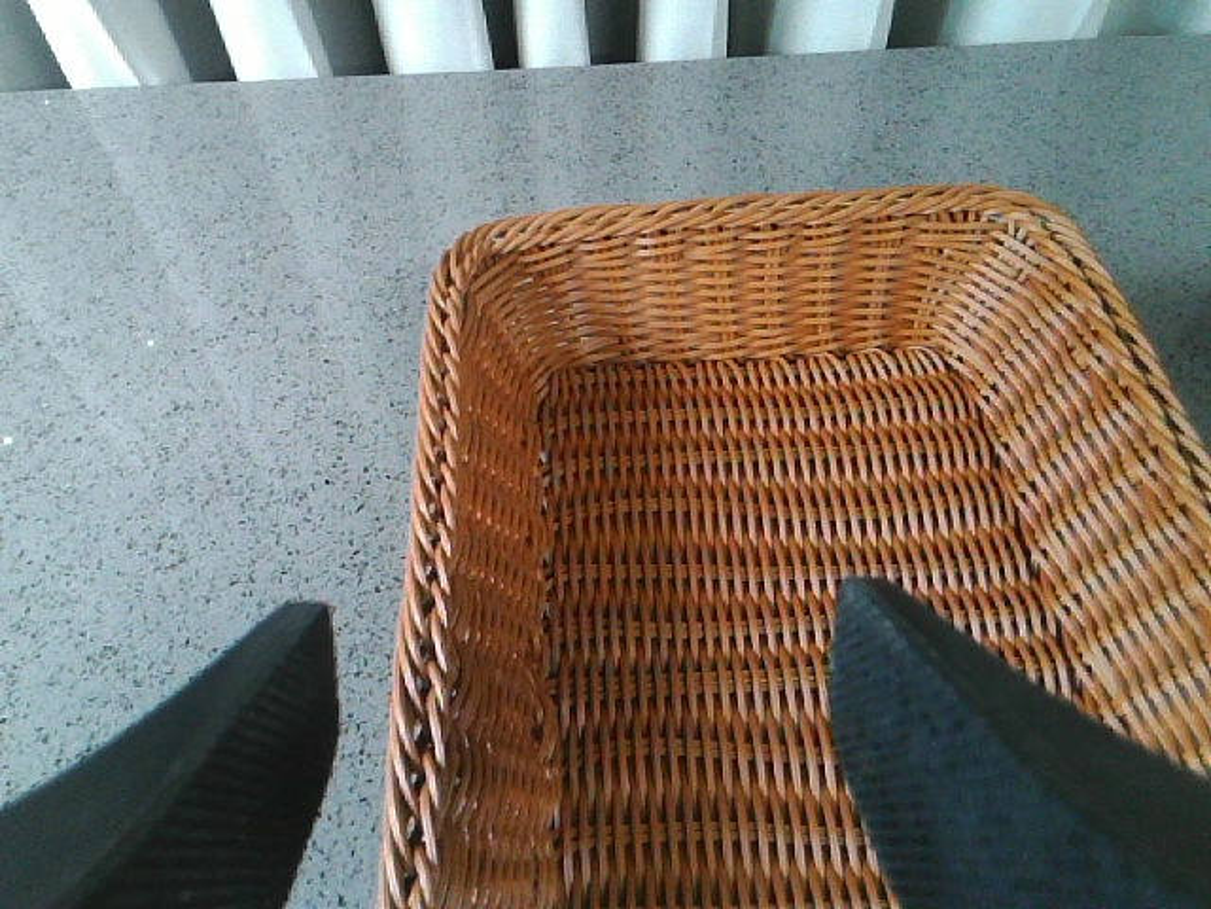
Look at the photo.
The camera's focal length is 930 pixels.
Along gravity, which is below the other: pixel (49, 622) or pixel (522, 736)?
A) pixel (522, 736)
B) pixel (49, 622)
B
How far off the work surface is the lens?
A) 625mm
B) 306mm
B
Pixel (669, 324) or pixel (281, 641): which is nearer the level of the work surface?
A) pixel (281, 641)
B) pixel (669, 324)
B
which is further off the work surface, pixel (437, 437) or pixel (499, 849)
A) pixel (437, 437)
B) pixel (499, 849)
A
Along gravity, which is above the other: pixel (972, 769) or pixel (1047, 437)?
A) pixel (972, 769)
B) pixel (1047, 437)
A
